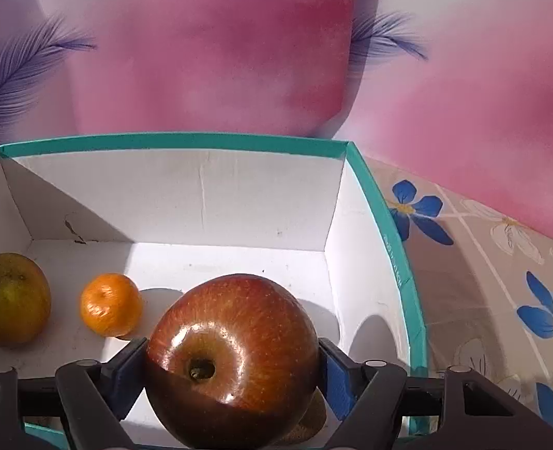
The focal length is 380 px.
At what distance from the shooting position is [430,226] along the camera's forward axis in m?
0.372

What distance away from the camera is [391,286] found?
0.624 ft

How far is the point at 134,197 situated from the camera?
0.954 feet

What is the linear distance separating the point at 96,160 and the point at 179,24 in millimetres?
170

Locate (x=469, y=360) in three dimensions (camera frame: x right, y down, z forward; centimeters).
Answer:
(15.2, 10.0, 25.9)

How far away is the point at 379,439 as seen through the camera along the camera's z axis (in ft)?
0.200

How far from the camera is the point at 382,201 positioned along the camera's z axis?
21.2cm

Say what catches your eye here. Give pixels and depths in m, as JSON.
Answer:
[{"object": "red apple", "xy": [232, 358], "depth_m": 0.106}]

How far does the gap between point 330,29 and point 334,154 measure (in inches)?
7.20

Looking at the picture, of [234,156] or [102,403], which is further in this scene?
[234,156]

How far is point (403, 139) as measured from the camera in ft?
1.407

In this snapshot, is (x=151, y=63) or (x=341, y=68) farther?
(x=341, y=68)

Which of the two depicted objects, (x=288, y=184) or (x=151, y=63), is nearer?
(x=288, y=184)

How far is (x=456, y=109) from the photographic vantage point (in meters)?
0.382

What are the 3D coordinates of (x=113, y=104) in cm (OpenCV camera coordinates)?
(-17.2, -13.2, 37.5)

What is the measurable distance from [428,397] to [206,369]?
6.6 cm

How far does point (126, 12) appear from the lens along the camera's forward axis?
0.316 m

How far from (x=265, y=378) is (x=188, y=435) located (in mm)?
32
